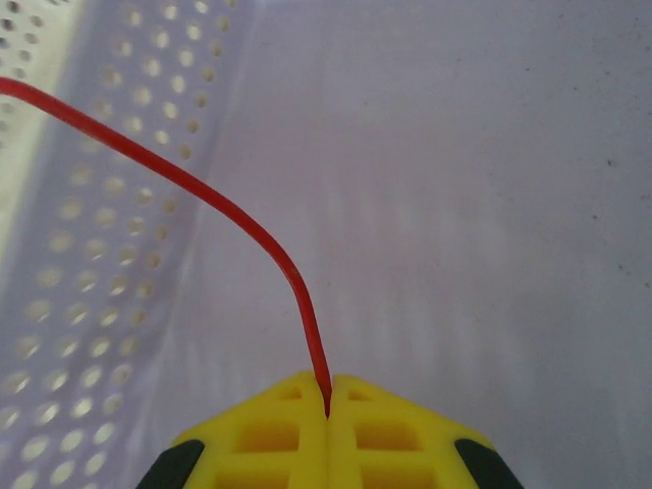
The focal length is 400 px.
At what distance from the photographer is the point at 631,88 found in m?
0.138

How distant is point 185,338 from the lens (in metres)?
0.209

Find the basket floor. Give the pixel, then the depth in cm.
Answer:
(458, 204), 15.8 cm

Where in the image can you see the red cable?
(204, 194)

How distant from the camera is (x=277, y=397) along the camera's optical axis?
7.9 cm

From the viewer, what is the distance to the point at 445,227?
158mm

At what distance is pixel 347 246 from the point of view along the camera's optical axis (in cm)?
17.6

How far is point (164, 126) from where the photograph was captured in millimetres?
198

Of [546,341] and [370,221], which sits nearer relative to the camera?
[546,341]

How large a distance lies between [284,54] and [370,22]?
4.9 cm

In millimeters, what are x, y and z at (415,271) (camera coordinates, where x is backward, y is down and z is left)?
(-161, 10, -38)

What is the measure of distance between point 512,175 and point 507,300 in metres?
0.047

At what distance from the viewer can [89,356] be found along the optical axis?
185mm

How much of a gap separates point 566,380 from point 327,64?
171mm

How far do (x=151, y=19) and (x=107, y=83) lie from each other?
0.038 meters

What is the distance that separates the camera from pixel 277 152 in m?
0.204

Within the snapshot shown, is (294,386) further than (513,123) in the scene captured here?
No

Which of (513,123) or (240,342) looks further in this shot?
(240,342)

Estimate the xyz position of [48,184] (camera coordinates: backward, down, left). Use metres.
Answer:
(-0.160, -0.025, 0.110)
